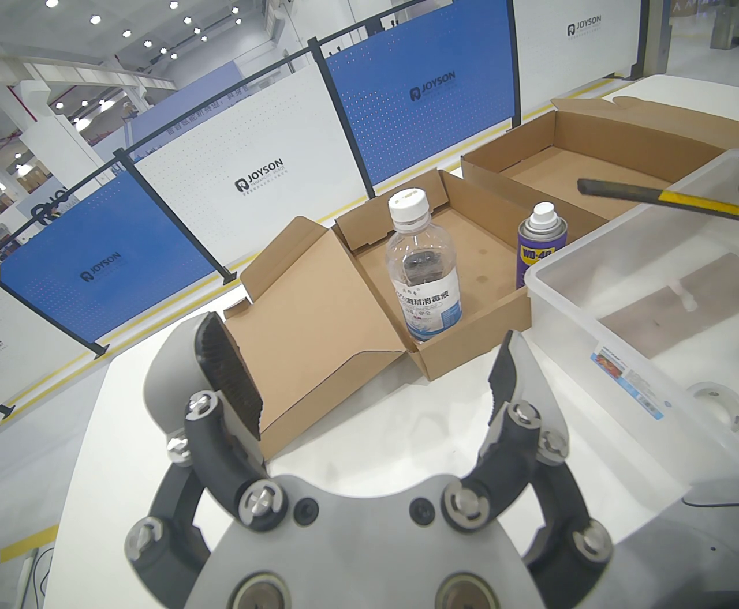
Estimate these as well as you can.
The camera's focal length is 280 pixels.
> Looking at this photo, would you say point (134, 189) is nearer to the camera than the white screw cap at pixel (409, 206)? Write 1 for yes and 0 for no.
0
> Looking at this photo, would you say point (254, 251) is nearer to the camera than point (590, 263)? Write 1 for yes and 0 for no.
0
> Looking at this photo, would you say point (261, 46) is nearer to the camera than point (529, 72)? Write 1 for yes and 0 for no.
0
